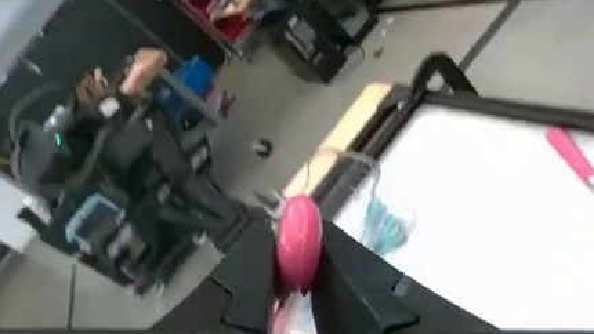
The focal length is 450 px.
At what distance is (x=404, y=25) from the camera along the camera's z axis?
9.375 ft

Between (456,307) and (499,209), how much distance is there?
0.547m

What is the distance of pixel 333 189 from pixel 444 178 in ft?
0.653

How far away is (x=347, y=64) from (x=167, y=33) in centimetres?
227.8

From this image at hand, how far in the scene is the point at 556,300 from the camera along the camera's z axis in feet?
1.524

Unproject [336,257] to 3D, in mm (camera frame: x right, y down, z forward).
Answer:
(7, 17, 84)

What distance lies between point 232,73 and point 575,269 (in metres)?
4.618

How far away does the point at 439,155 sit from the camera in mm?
690

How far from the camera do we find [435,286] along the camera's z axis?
0.562 m

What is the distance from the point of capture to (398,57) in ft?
8.720

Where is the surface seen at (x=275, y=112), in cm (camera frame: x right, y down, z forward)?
(-17.4, -41.9, 342.2)

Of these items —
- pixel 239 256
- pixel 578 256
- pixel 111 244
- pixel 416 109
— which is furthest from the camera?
pixel 111 244

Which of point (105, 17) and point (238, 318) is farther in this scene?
point (105, 17)

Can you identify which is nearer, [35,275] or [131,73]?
[131,73]

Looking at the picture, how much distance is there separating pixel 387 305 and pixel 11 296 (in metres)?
5.908

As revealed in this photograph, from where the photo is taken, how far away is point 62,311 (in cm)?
397.8

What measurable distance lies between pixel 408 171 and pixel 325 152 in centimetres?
21.4

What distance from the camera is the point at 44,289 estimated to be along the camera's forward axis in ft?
15.458

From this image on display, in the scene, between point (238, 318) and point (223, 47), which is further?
point (223, 47)

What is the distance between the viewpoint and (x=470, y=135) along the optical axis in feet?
2.214

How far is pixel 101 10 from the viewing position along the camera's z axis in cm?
419.7

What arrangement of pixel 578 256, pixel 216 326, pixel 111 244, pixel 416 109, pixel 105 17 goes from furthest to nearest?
pixel 105 17 → pixel 111 244 → pixel 416 109 → pixel 578 256 → pixel 216 326

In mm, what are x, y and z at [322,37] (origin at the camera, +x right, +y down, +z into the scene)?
(162, -870, 3027)
